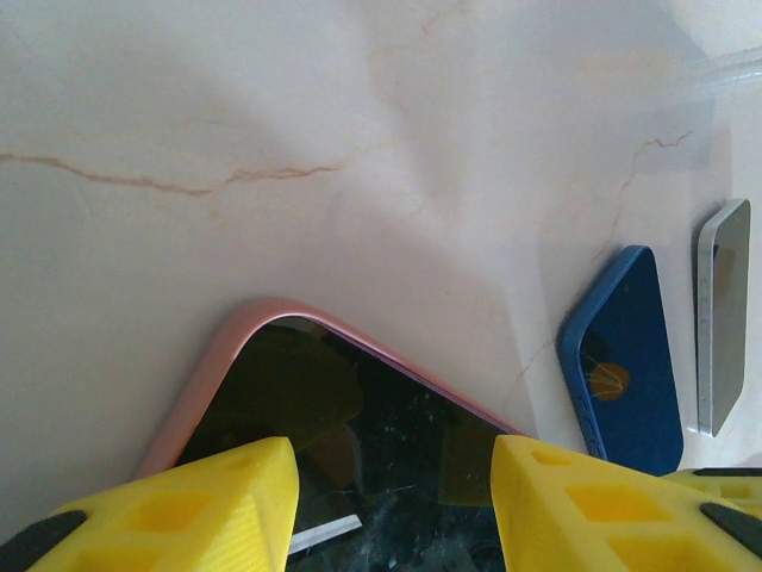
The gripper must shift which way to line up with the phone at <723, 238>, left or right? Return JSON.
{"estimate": "right"}

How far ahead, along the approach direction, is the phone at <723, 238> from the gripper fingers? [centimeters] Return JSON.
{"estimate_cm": 18.5}

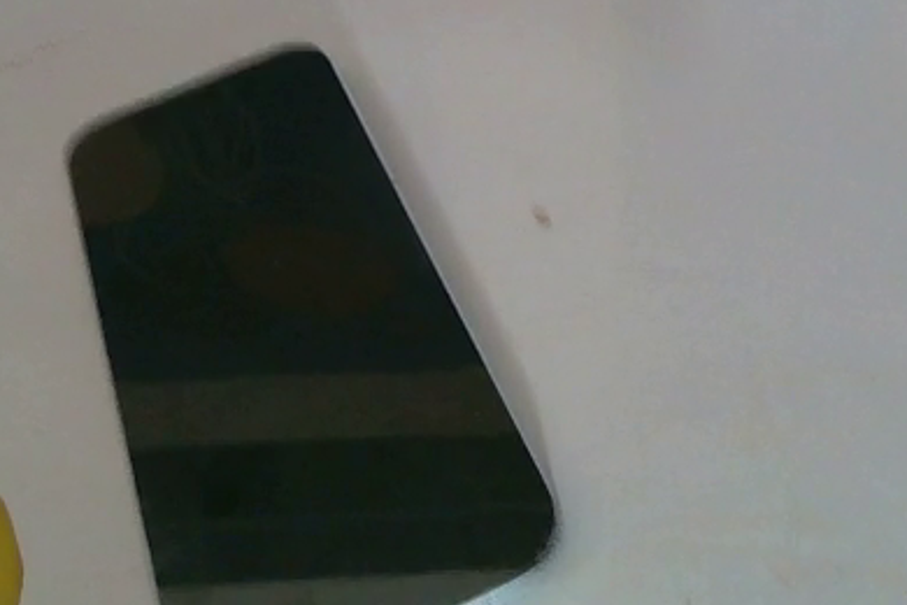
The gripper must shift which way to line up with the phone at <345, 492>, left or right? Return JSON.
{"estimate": "left"}

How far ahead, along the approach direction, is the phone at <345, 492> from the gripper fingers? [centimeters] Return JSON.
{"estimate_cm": 5.4}

